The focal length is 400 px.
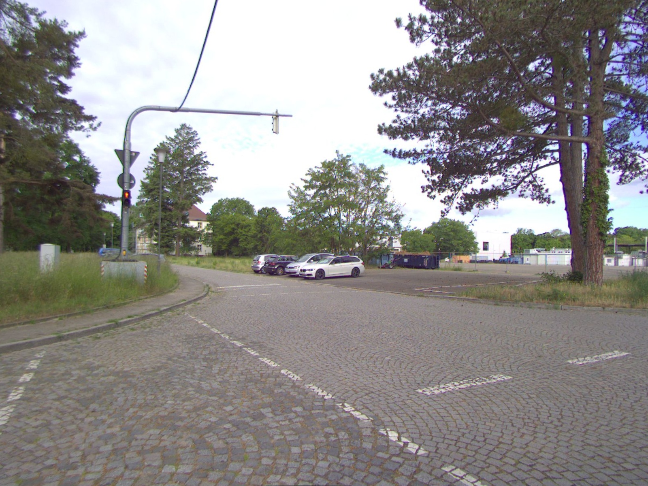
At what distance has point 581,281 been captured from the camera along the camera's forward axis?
55.3ft

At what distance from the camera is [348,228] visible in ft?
131

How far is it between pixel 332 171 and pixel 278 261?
11641mm

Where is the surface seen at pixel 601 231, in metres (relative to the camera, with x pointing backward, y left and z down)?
(-16.72, -11.21, -0.46)

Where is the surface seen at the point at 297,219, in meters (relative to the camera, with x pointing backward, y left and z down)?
(-35.62, 2.46, -2.00)

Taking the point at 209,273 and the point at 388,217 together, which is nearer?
the point at 209,273

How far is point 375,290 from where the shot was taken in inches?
635

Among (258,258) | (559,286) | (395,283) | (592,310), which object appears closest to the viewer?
(592,310)

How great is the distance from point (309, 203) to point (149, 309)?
25.4m

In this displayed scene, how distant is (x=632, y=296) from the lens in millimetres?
13714

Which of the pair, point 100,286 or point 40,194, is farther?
point 40,194

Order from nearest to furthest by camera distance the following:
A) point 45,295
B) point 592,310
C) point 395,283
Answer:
point 45,295
point 592,310
point 395,283

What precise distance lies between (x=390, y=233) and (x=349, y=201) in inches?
302

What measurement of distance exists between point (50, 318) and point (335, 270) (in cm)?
1889

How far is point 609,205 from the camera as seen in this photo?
1652cm

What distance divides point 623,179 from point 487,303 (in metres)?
16.5

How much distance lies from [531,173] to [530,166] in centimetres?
317

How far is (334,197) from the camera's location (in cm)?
3392

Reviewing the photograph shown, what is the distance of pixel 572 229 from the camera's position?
18.1 metres

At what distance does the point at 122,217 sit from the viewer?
44.5 ft

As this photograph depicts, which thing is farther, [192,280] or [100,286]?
[192,280]

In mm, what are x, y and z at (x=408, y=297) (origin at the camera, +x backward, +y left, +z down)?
(-13592, -2815, 1757)

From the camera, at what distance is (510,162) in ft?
79.1
